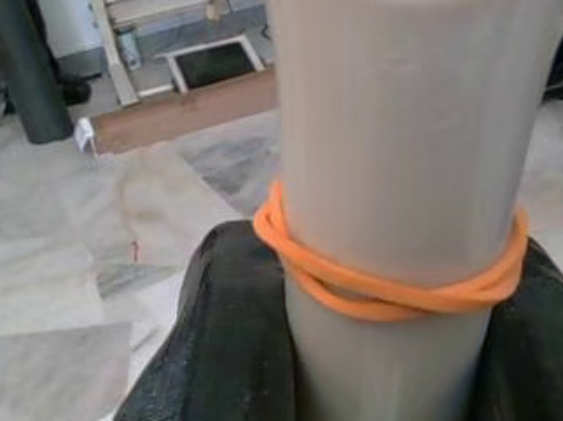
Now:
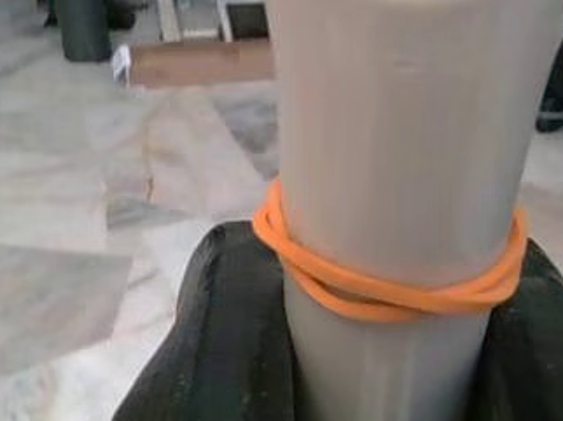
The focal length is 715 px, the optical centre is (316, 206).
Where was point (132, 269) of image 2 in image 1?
[132, 333]
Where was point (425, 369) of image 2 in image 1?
on the gripper
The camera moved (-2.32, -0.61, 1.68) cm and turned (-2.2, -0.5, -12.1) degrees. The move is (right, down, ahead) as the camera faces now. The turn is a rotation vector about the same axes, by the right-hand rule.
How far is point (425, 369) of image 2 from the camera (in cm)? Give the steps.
Same point in image 1: it moves with the camera, so can't triangulate
Estimated depth ≈ 6.8 cm
